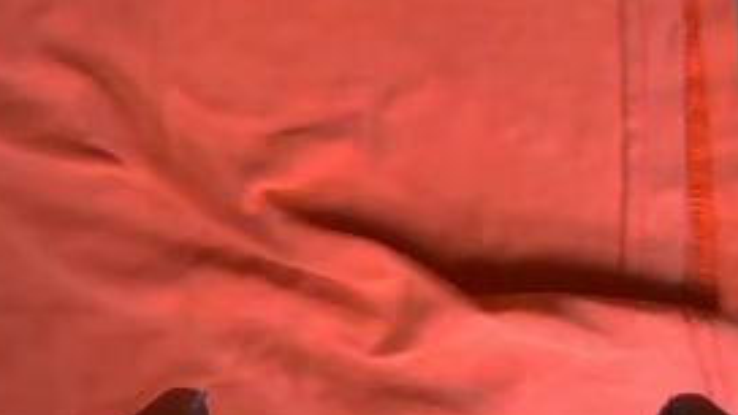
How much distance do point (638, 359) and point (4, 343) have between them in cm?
22.8

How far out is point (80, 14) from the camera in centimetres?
30.9

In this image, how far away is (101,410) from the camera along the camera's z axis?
0.337 meters

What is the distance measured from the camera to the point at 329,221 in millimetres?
299

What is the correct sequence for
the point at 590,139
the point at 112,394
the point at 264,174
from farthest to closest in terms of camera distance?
the point at 112,394, the point at 264,174, the point at 590,139

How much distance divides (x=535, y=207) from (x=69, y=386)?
0.603ft

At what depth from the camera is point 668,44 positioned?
26.3 cm

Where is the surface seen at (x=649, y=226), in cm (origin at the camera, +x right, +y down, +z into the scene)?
(8.9, 0.6, 27.4)

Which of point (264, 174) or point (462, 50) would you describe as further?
point (264, 174)

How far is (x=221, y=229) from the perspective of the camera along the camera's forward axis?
310mm

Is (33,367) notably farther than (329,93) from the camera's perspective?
Yes

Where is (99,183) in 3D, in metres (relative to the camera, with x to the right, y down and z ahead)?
(-0.095, -0.009, 0.319)

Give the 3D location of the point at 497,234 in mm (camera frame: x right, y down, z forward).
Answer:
(42, 8, 287)

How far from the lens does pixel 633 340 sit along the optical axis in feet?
0.883

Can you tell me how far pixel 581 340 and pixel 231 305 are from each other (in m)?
0.120

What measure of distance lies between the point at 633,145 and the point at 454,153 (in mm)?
57

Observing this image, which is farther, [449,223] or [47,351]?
[47,351]

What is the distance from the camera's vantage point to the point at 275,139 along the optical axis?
0.300m

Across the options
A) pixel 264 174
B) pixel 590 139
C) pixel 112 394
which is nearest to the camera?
pixel 590 139

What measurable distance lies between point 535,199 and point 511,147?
0.018 metres

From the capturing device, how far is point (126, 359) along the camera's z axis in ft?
1.082

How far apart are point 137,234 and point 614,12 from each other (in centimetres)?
18.0

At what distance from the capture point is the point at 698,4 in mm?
259
